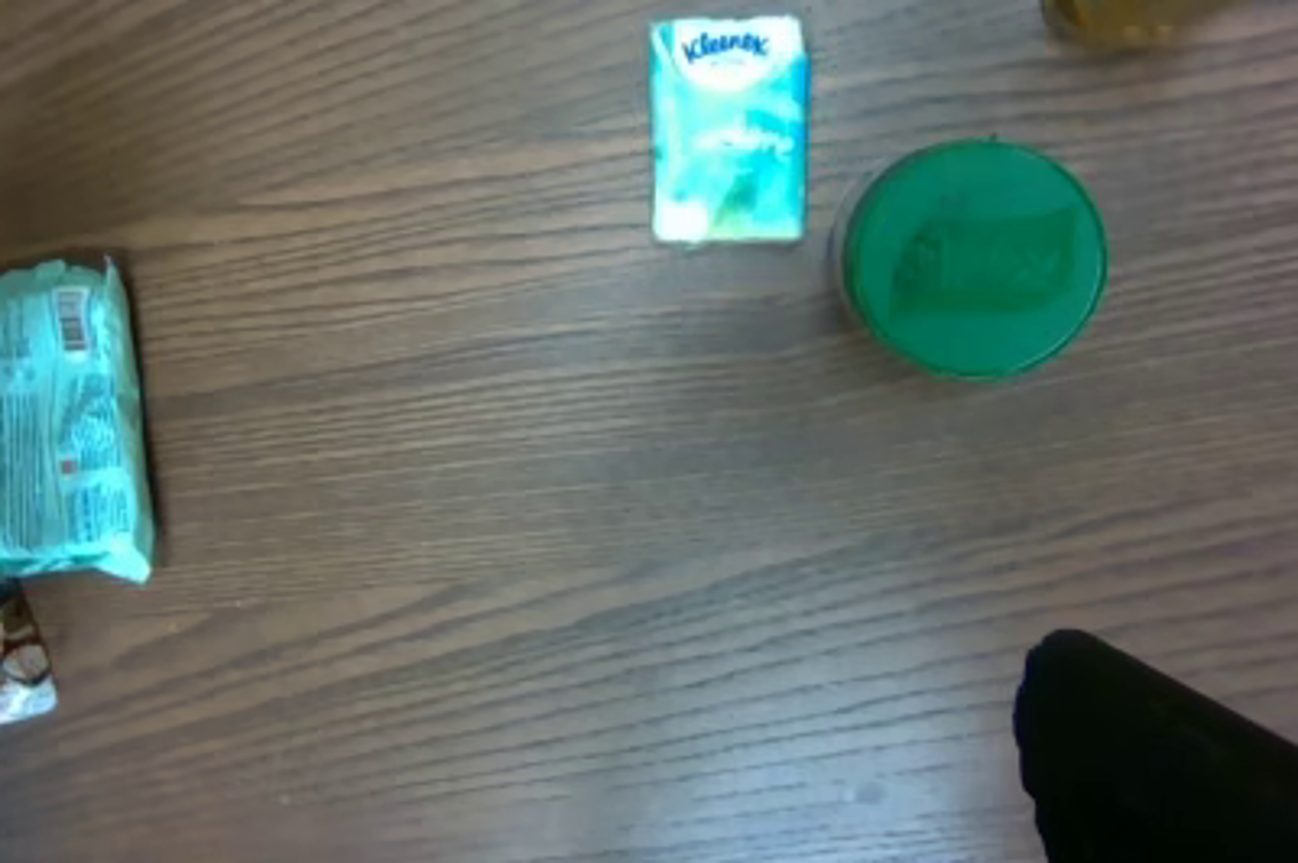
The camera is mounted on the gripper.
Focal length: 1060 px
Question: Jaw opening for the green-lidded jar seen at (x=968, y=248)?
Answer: 6.6 centimetres

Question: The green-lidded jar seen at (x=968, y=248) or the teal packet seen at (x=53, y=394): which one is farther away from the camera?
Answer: the teal packet

